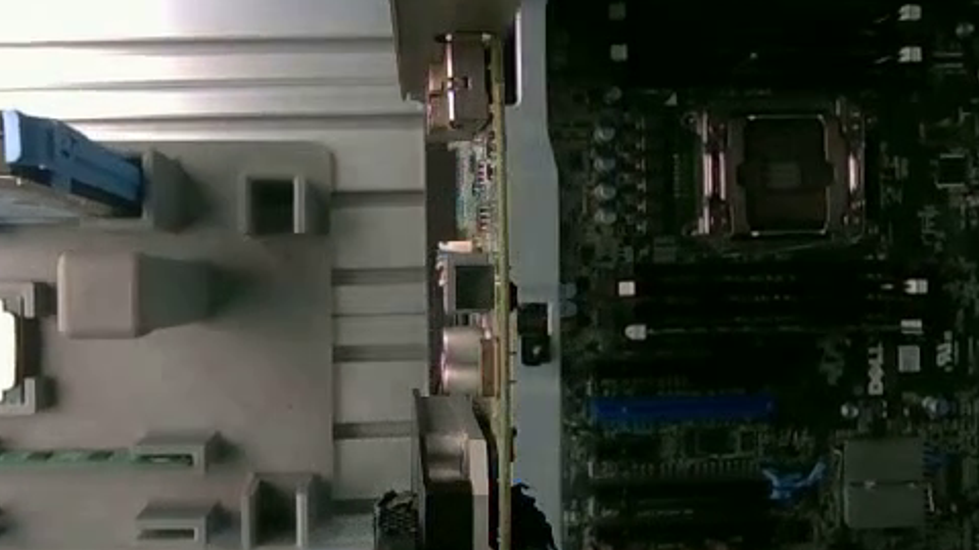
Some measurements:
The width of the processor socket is 8 cm.
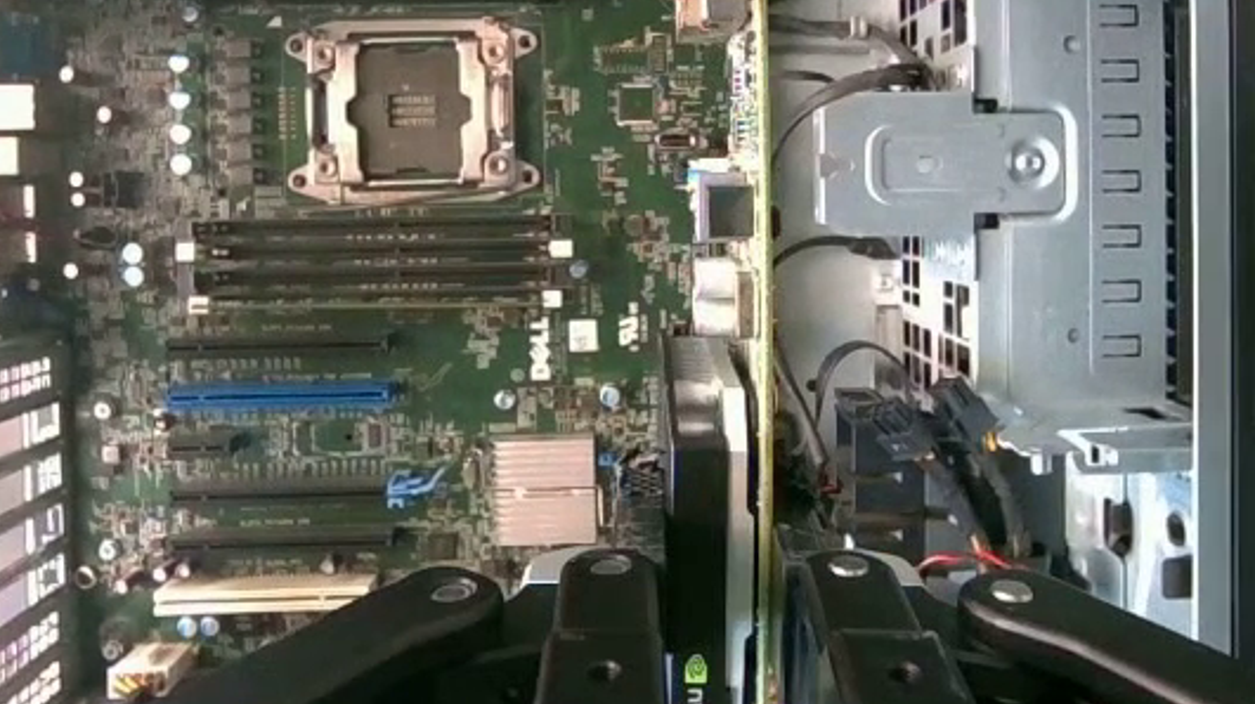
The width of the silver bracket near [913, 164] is 5 cm.
